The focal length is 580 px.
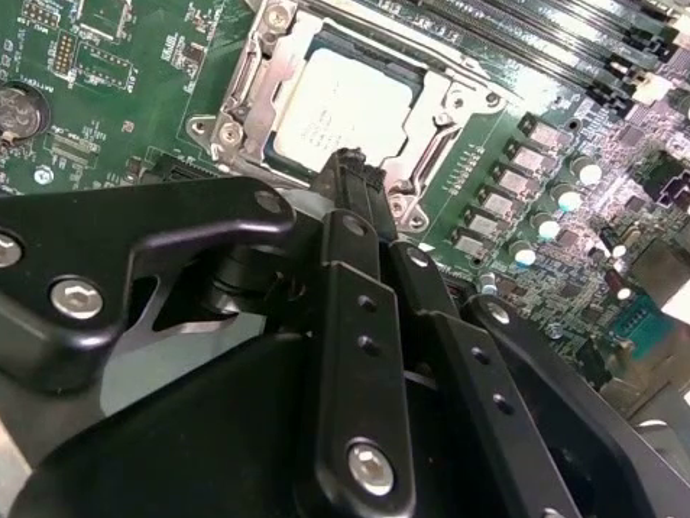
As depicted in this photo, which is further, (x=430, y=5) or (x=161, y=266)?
(x=430, y=5)

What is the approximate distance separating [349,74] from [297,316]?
4.53 inches

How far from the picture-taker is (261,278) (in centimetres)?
11.2

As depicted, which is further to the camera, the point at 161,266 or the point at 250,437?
the point at 161,266

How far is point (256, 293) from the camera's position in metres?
0.113

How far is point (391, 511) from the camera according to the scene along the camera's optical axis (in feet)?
0.209

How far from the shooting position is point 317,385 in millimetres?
76

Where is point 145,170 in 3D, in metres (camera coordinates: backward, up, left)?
(-0.222, 0.035, 0.080)

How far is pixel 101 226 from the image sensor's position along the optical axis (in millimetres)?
85

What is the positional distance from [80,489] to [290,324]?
0.056 m

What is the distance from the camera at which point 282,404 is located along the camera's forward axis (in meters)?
0.079

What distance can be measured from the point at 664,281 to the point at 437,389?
0.556 ft

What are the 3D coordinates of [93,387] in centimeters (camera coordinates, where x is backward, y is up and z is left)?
(-7.5, -1.7, 3.3)

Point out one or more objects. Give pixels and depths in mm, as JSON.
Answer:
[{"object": "cover", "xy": [266, 39], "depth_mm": 193}, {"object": "cpu", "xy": [345, 112], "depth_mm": 202}]

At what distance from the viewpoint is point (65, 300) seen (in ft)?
0.230

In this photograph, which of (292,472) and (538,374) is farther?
(538,374)

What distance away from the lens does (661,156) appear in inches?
8.62
